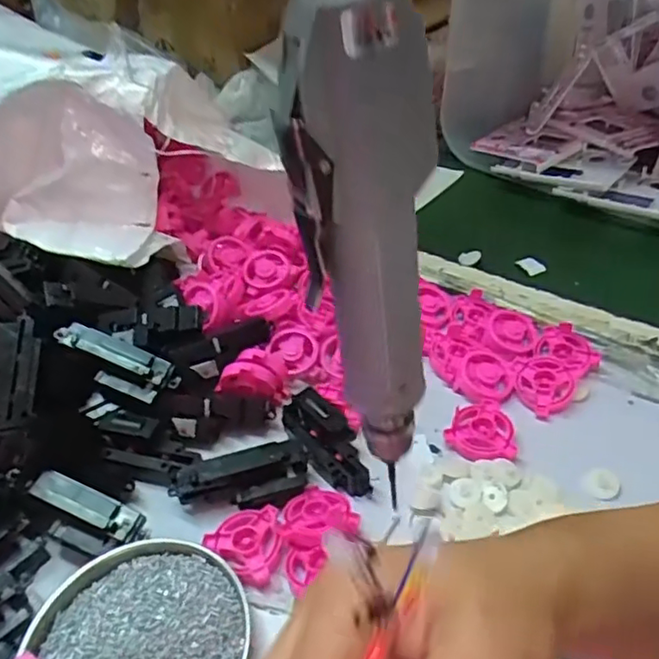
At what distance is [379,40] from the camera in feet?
0.563

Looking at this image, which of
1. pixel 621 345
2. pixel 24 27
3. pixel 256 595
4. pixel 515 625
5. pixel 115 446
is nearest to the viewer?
pixel 515 625

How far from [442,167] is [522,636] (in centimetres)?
76.6

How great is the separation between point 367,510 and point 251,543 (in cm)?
8.5

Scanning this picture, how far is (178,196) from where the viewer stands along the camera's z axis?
2.660 feet

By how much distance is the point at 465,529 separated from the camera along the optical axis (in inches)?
16.57

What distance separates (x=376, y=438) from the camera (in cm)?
26.9

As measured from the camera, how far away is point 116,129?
1.862 feet

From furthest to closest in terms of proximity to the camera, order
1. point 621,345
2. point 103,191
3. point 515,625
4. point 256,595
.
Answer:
point 103,191 → point 621,345 → point 256,595 → point 515,625

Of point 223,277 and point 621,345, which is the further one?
point 223,277

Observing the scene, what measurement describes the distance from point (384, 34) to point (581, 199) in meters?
0.618

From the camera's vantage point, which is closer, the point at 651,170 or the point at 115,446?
the point at 115,446

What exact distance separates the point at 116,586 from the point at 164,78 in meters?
0.427

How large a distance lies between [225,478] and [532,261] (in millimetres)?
402

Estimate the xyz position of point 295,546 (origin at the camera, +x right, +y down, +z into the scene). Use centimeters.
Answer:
(-2.3, 14.8, 41.5)

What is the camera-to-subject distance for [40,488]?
0.421 meters

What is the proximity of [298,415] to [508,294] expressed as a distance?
25.6 centimetres

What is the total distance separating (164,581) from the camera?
1.317 feet

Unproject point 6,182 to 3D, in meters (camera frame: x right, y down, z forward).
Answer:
(-0.344, -0.156, 0.646)

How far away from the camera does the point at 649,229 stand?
69.3 cm

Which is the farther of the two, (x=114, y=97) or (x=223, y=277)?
(x=223, y=277)

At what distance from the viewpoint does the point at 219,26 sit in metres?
0.977

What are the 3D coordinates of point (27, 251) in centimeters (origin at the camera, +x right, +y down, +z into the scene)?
(-30.4, -7.8, 61.0)
